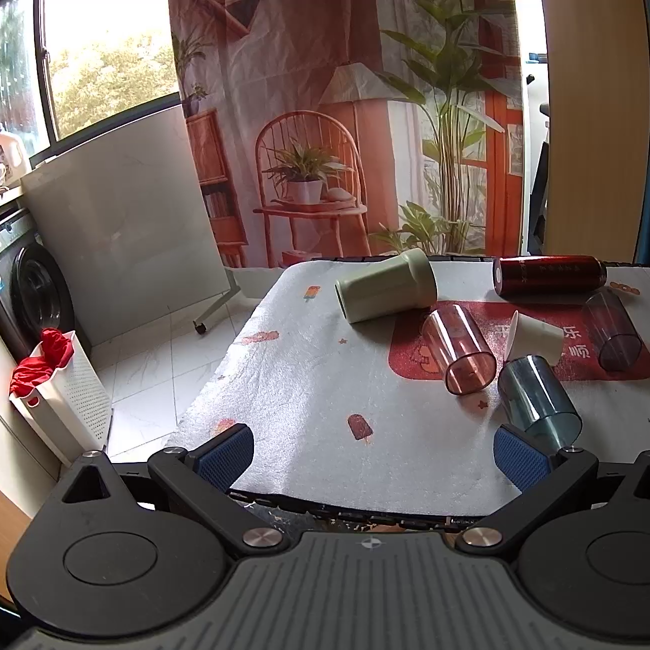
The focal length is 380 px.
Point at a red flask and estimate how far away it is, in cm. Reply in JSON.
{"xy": [547, 278], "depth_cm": 54.2}
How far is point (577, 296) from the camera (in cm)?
55.6
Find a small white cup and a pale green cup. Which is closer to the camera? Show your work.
Small white cup: pixel (533, 338), depth ≈ 41.6 cm
Pale green cup: pixel (386, 287), depth ≈ 52.3 cm
Depths: 41.6 < 52.3
Closer to the camera: small white cup
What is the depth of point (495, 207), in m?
0.998
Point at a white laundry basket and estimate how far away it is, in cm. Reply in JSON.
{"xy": [63, 394], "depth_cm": 84.7}
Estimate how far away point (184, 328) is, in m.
1.587
